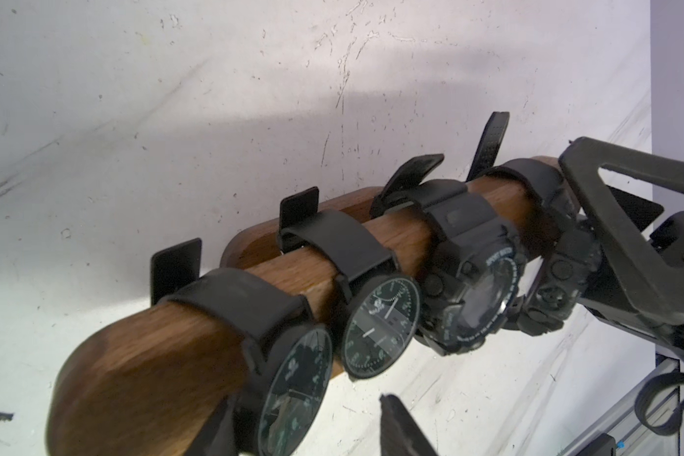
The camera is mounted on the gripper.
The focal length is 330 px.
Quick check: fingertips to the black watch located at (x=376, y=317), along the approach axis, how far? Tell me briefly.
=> Estimated 1.2 in.
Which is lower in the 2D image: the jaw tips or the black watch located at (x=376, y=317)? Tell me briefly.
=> In the 2D image, the jaw tips appear lower than the black watch located at (x=376, y=317).
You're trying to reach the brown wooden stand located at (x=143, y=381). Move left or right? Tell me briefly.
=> Left, that's it.
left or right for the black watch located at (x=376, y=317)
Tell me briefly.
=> Right, that's it.
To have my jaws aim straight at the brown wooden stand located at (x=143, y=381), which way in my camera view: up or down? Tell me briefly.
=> Up, toward the brown wooden stand located at (x=143, y=381).
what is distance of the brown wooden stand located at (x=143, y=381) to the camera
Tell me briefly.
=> Looks like 3.4 in.
